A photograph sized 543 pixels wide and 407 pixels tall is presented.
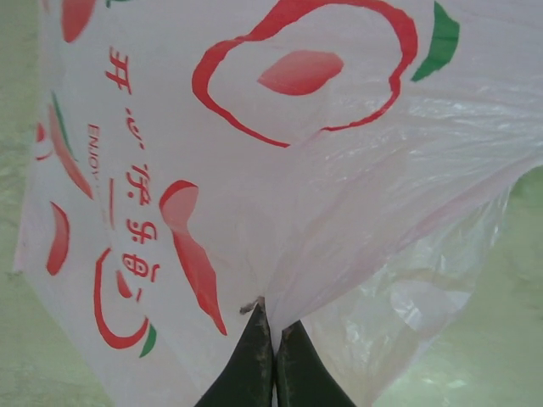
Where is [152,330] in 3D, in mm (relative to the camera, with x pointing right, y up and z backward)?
(-120, -134, -342)

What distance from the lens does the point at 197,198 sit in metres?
0.340

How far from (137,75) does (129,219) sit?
15.0cm

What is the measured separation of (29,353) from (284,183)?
1.014 ft

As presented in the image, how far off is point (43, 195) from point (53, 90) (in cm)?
11.1

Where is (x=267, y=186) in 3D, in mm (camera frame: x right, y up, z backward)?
(0, 15, -332)

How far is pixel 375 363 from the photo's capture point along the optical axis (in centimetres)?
32.7

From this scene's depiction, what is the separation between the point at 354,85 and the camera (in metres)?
0.337

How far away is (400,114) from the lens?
338mm

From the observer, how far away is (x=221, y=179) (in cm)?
33.8

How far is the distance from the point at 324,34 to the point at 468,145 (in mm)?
188

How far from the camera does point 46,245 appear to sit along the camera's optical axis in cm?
34.2

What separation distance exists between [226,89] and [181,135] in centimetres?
6.6

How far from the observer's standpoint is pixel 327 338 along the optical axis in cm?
32.7

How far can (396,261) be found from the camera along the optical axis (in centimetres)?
33.6

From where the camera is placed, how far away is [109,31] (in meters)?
0.341

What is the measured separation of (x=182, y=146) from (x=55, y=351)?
244 mm

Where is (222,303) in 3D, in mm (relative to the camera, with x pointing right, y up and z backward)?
(-46, -103, -332)
